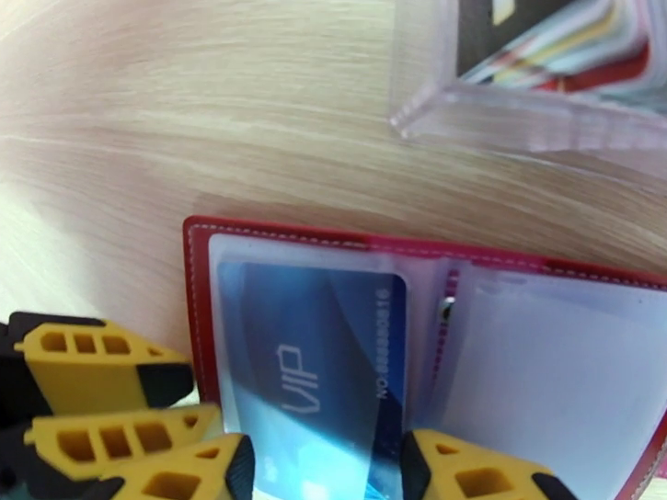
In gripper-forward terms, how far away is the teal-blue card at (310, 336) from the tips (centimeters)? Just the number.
2

